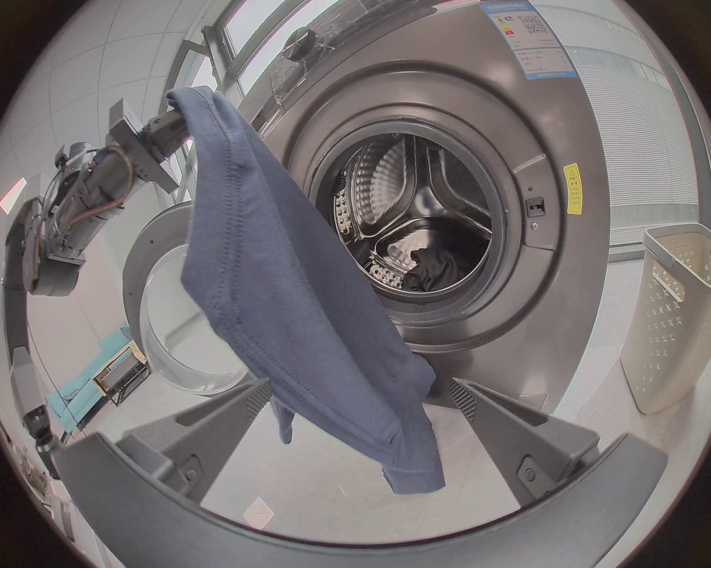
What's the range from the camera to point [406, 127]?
approx. 18.6 centimeters
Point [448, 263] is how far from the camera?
approx. 37.7 centimeters
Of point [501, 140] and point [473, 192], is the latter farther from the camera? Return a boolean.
true
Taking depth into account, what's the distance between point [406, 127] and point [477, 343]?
approx. 33.2 centimeters
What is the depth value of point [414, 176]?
approx. 44.7 centimeters
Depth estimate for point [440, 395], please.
approx. 40.1 centimeters
